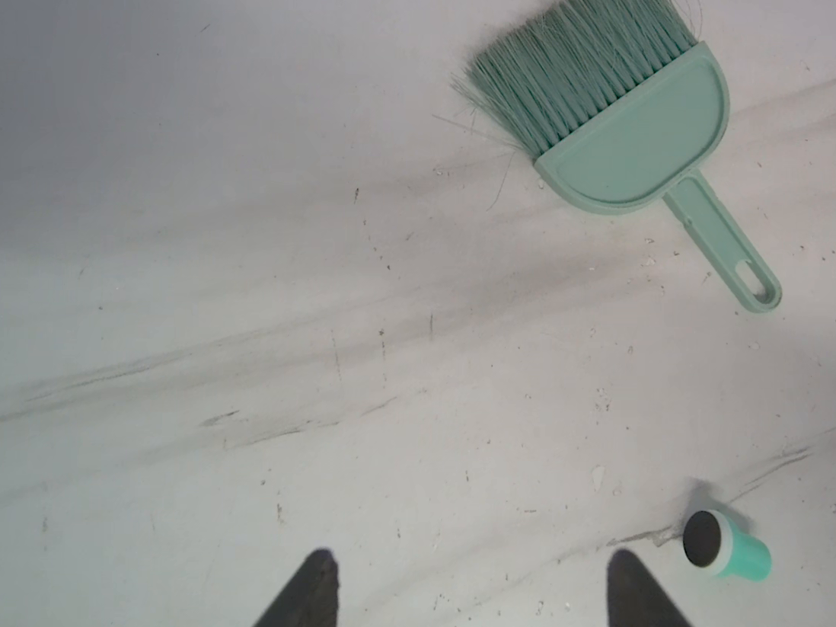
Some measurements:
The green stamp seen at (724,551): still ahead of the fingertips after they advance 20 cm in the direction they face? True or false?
False.
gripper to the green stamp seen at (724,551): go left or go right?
right
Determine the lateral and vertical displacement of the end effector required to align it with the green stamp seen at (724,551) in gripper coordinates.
Right 10.8 cm, down 11.1 cm.
